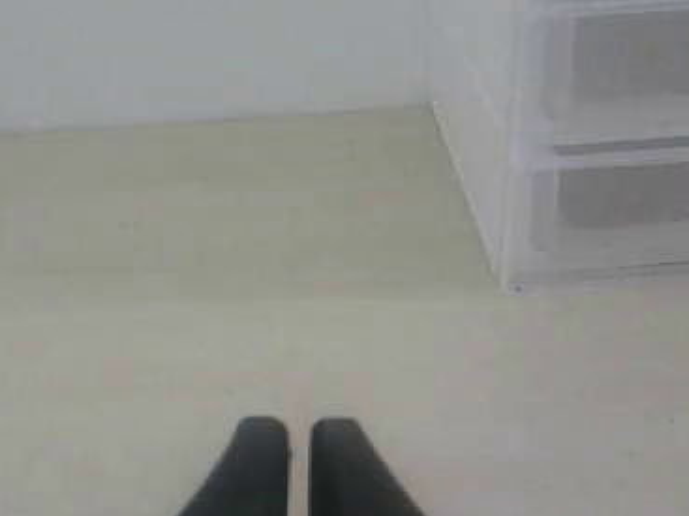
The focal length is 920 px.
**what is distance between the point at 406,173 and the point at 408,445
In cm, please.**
roughly 24.9 cm

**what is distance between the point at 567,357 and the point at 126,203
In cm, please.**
roughly 29.6 cm

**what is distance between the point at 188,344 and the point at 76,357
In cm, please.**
roughly 5.6 cm

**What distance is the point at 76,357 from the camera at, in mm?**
The depth is 453 mm.

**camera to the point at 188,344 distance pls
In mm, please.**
I'd say 458 mm.

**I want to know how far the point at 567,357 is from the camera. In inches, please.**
That's 17.3 in.

